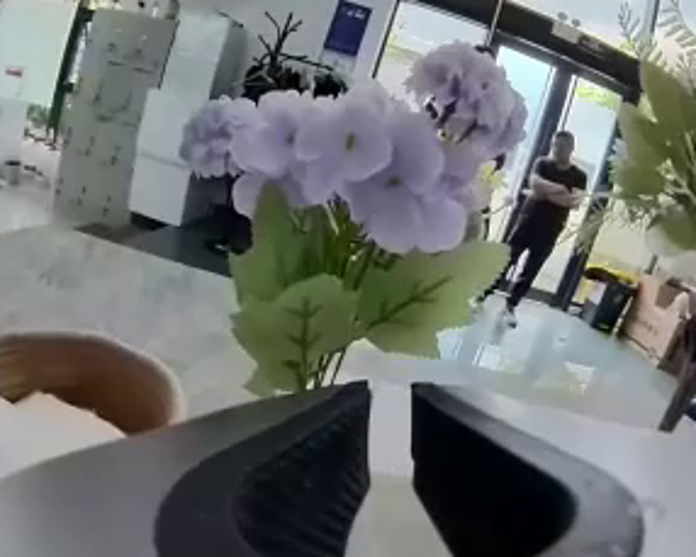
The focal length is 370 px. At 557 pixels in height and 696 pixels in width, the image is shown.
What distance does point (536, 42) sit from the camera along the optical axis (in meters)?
2.735

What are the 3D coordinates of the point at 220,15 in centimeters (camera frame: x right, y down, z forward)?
(-105.6, -198.1, 234.9)

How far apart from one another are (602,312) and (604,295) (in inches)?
7.46

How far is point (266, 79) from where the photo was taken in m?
2.157

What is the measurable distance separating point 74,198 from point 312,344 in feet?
12.314

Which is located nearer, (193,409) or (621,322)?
(193,409)

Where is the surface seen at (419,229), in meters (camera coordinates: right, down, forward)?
(0.022, -0.015, 0.110)

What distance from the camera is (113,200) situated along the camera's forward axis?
2.856 meters

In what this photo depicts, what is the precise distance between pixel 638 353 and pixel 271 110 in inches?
151.51

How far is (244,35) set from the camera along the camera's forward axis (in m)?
2.616

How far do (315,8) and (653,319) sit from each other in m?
4.129

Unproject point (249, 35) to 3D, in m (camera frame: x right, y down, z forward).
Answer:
(-0.911, -2.056, 2.713)

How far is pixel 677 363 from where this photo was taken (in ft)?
8.095

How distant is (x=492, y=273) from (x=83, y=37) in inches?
188.82

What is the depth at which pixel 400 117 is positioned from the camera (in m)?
0.110

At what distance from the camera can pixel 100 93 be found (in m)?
2.579

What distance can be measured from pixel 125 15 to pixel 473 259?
3631 millimetres

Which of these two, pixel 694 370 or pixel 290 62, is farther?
pixel 290 62

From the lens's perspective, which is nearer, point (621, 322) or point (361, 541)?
point (361, 541)

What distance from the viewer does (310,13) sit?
2627 mm

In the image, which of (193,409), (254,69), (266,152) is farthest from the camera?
(254,69)

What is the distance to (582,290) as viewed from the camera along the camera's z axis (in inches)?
137.85

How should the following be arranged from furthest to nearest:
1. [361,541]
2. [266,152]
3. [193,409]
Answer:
1. [193,409]
2. [361,541]
3. [266,152]
